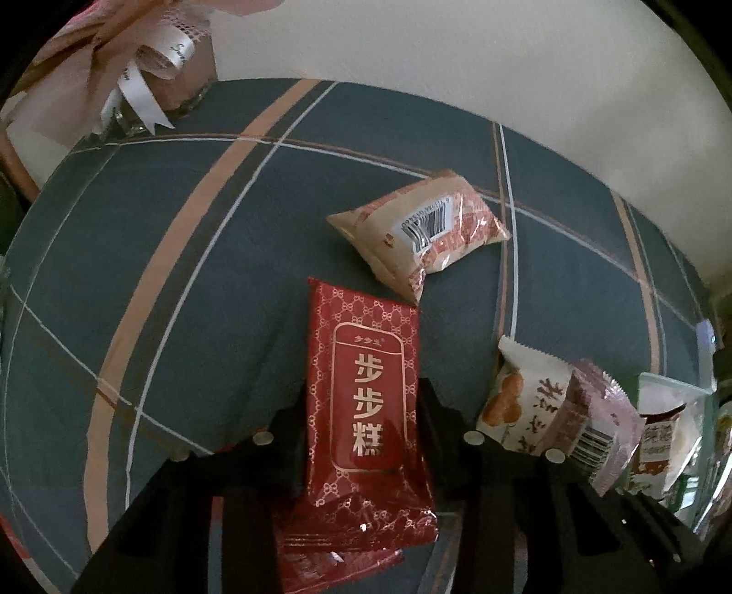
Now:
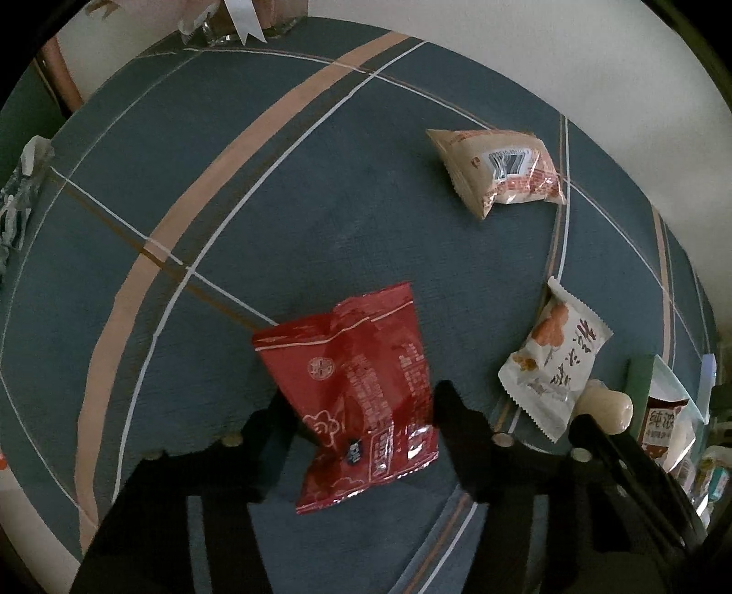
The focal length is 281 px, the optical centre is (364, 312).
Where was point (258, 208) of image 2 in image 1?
[180, 341]
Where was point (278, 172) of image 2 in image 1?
[191, 295]
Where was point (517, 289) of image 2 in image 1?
[463, 364]
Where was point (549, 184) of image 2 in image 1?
[484, 225]
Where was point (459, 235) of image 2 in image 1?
hidden
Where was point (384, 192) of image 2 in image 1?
[297, 296]
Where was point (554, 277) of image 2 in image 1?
[506, 335]
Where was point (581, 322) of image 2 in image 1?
[542, 383]
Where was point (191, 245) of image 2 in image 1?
[133, 385]
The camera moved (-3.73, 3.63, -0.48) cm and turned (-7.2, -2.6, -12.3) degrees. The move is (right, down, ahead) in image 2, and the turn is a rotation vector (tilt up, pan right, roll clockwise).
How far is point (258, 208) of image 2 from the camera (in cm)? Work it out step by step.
Match in image 1: (180, 341)
Lens distortion: too large to triangulate
Depth by eye ≈ 14.3 cm
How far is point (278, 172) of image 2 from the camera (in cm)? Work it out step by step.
Match in image 1: (191, 295)
Lens distortion: too large to triangulate
Depth by eye ≈ 15.0 cm
